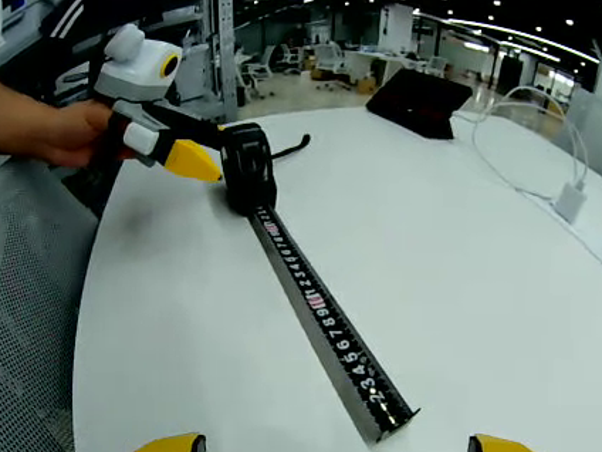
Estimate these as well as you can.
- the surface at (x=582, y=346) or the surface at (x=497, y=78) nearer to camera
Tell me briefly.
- The closer one is the surface at (x=582, y=346).
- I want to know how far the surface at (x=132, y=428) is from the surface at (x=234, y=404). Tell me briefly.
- Looks like 74 millimeters.
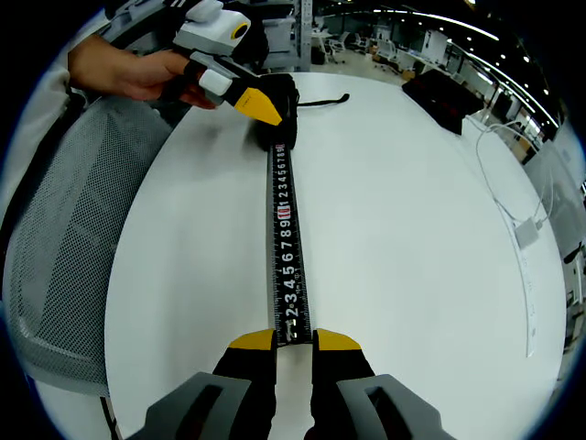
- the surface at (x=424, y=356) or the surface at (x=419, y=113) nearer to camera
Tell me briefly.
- The closer one is the surface at (x=424, y=356).
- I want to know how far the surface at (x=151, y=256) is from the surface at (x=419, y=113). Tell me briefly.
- Looks like 545 millimeters.
